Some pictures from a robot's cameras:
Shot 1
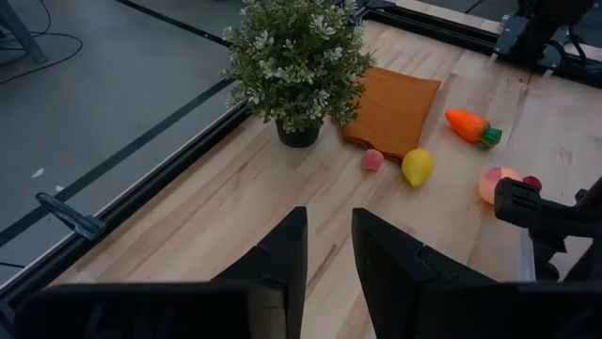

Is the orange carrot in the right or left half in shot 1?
Right.
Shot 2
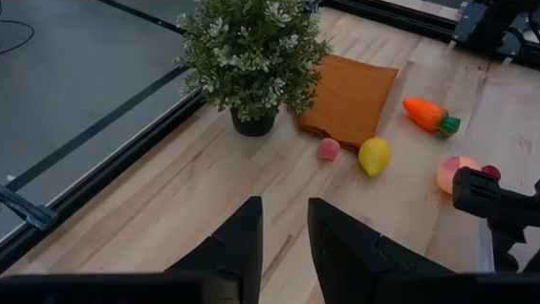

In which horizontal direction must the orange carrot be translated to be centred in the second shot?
Left.
